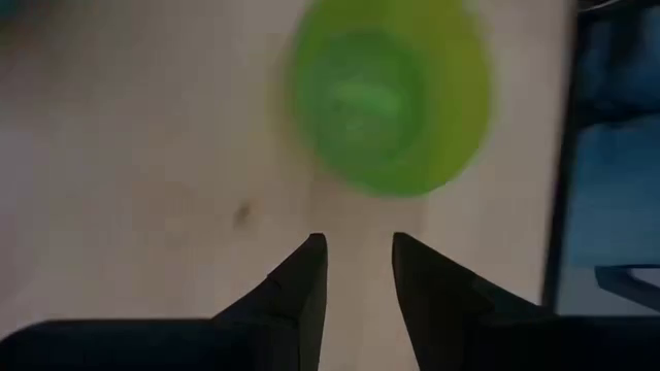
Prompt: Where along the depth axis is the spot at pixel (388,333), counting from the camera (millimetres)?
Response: Depth: 239 mm.

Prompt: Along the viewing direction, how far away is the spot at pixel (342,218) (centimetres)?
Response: It's roughly 22.1 cm from the lens.

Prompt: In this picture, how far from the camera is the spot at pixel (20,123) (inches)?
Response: The depth is 6.4 in.

